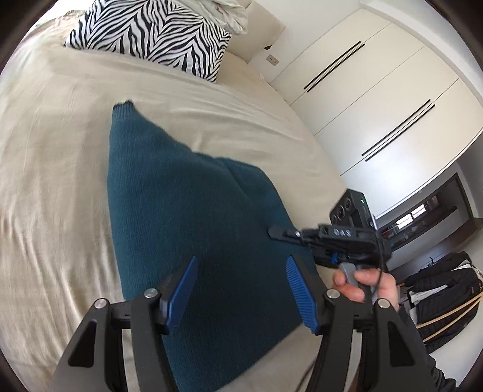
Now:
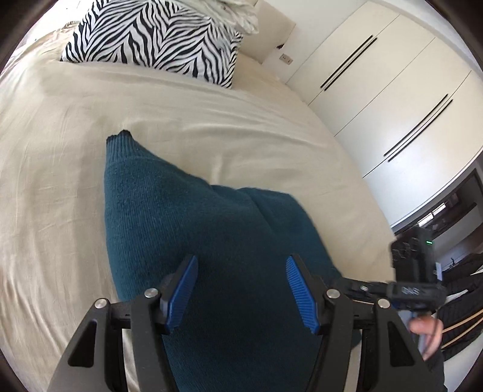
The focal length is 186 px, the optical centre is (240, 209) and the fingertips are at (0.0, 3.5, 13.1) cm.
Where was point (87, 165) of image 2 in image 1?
[92, 129]
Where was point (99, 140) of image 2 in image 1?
[102, 111]
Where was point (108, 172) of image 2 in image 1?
[113, 131]
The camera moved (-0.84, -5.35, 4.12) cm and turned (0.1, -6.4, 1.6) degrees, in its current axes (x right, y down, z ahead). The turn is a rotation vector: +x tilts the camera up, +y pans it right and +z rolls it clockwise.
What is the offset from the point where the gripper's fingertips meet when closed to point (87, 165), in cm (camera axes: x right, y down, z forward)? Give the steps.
Match in image 1: (92, 129)
Lens distortion: too large to triangulate
Estimated depth ~ 15.7 cm
Right of the camera ~ -17.6 cm
Down from the camera ~ -5.1 cm
From the fingertips = (right, down, depth) - fingertips = (-17.6, -5.1, 15.7) - (0.0, 3.5, 13.1) = (-17.6, -8.6, 2.6) cm
Between the fingers? no
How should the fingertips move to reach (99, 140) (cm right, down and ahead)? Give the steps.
Match in image 1: (102, 111)
Lens distortion: too large to triangulate
Estimated depth ~ 17.6 cm
Right of the camera ~ -18.2 cm
Down from the camera ~ -8.8 cm
From the fingertips = (right, down, depth) - fingertips = (-18.2, -8.8, 17.6) - (0.0, 3.5, 13.1) = (-18.2, -12.3, 4.5) cm
Between the fingers? no
